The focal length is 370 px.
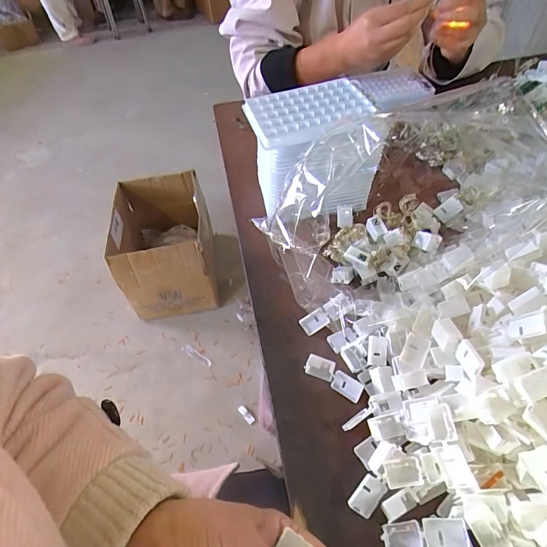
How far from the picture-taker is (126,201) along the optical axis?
1.30 meters

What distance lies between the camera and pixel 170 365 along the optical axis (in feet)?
3.70

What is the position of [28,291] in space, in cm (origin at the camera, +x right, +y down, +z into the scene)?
(-94.6, 6.9, 142.6)

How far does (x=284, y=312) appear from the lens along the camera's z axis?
394 millimetres

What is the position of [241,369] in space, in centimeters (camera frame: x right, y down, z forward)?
(-9.6, 28.8, 110.9)

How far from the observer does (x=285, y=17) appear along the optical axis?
23.57 inches

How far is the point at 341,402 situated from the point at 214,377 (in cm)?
83.0

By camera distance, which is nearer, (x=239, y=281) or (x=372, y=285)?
(x=372, y=285)

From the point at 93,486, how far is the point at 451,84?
74.1 centimetres

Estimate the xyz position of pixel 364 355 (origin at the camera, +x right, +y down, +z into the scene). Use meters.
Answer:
(0.086, 0.078, 0.351)

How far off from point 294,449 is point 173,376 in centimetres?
87.4

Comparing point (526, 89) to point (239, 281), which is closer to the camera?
point (526, 89)

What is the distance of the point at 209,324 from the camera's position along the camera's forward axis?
1.21 metres

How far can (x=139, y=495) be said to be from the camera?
0.23 metres

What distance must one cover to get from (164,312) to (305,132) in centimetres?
97.4

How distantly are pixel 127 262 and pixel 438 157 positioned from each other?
84.4 cm

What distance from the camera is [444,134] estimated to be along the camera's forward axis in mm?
519

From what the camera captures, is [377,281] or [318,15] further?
[318,15]

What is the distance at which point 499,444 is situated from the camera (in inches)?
10.29

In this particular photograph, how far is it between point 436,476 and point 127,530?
0.21 meters

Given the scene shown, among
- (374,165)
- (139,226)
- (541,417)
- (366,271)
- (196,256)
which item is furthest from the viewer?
(139,226)

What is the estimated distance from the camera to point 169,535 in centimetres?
21.2

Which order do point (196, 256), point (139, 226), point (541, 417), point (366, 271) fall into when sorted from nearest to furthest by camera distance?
point (541, 417)
point (366, 271)
point (196, 256)
point (139, 226)
